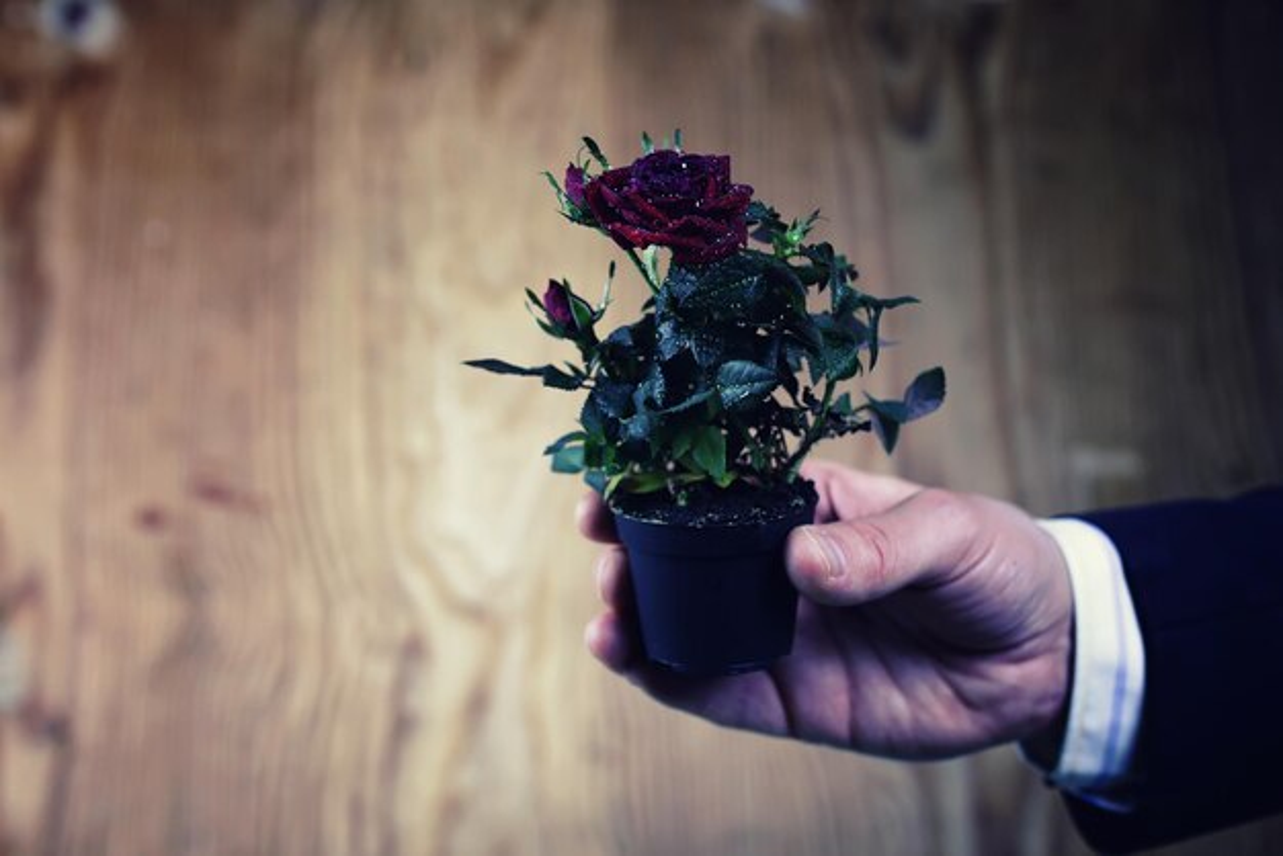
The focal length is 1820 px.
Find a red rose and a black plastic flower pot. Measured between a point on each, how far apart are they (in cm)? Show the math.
Red rose: pixel (673, 205), depth ≈ 49.2 cm
Black plastic flower pot: pixel (714, 590), depth ≈ 51.6 cm
Gap in the image plane ≈ 10.7 cm
Depth gap = 51.6 − 49.2 = 2.4 cm
Distance = √(gap in the image plane² + depth gap²) = √(10.7² + 2.4²) = 11.0 cm
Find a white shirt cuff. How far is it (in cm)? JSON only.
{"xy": [1099, 668], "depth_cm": 62.0}
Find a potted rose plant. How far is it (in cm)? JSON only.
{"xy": [712, 394], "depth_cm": 50.1}
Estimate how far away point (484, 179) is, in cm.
74.5
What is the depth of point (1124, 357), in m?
0.775
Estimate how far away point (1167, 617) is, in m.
0.617
